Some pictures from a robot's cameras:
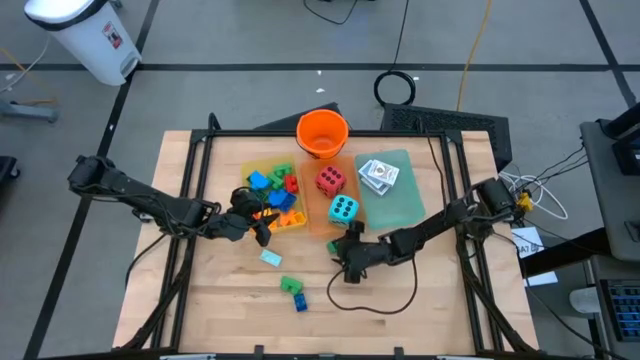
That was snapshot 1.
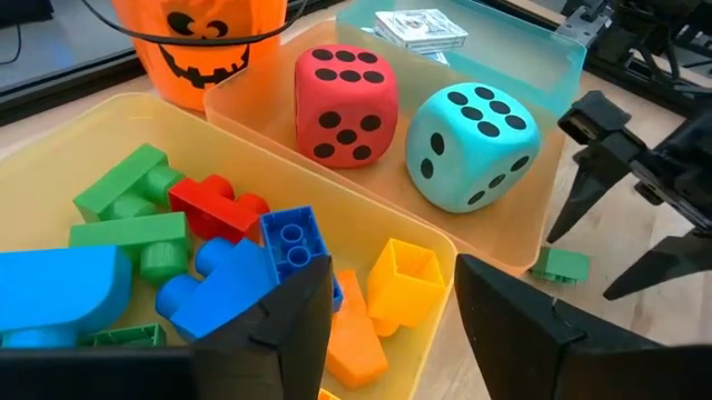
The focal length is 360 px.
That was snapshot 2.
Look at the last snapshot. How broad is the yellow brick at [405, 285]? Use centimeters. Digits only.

4.6

